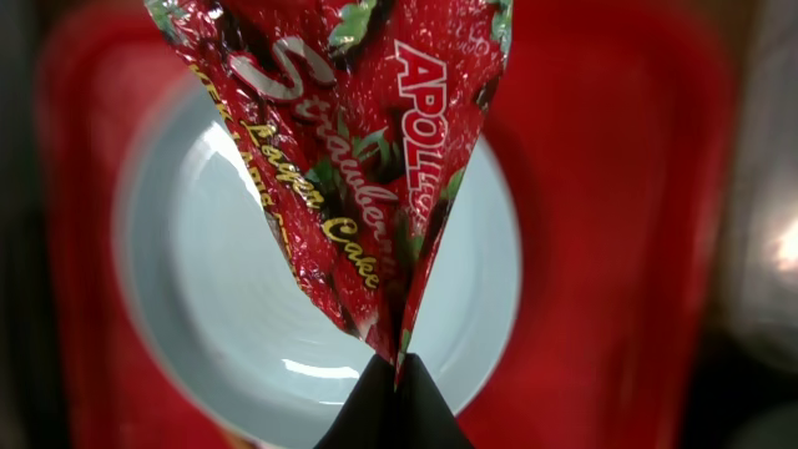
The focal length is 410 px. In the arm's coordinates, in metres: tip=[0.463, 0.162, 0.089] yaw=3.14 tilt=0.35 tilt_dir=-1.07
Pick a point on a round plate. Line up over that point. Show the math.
Round plate: pixel (253, 353)
Spot straight below the gripper: (429, 279)
Gap right in the picture ≈ -0.088 m
Gap up in the picture ≈ -0.044 m
Picture right, in the arm's axes = (cos(yaw), sin(yaw)) = (cos(3.14), sin(3.14)) = (-1.000, 0.002)
Picture up, in the arm's axes = (-sin(yaw), cos(yaw)) = (-0.002, -1.000)
Move = gap right * picture right + gap up * picture up = -0.088 * (-1.000, 0.002) + (-0.044) * (-0.002, -1.000) = (0.088, 0.044) m
Goal = tip + move = (0.463, 0.162) + (0.088, 0.044) = (0.551, 0.206) m
Length of the move = sqrt(0.088^2 + 0.044^2) = 0.098 m
Lined up to begin with (within 0.02 m)? 0.098 >= 0.02, so no
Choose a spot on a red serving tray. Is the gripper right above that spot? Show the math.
Red serving tray: pixel (607, 126)
Spot straight below the gripper: (429, 279)
Gap right in the picture ≈ 0.070 m
Gap up in the picture ≈ 0.065 m
Picture right, in the arm's axes = (cos(yaw), sin(yaw)) = (cos(3.14), sin(3.14)) = (-1.000, 0.002)
Picture up, in the arm's axes = (-sin(yaw), cos(yaw)) = (-0.002, -1.000)
Move = gap right * picture right + gap up * picture up = 0.070 * (-1.000, 0.002) + 0.065 * (-0.002, -1.000) = (-0.070, -0.065) m
Goal = tip + move = (0.463, 0.162) + (-0.070, -0.065) = (0.393, 0.097) m
Length of the move = sqrt((-0.070)^2 + (-0.065)^2) = 0.096 m
Lined up (within 0.02 m)? 0.096 >= 0.02, so no
